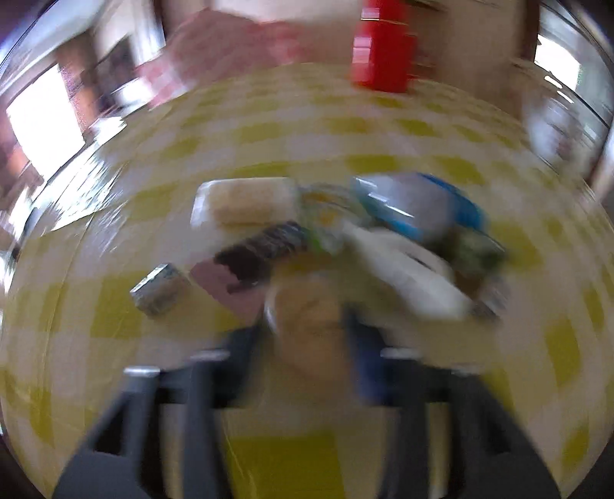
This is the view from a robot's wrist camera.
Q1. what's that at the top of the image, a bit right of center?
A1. It's a bright red object standing at the far end of the table, too blurry to identify.

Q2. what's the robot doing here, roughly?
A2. It looks like the gripper is picking up or setting down one of the items piled on a table.

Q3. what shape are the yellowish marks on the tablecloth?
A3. checks, roughly square

Q4. What's the distance from my viewpoint to the pale wrapped pastry at (307, 314)? In meters, please. Roughly is fine.
A4. 0.11

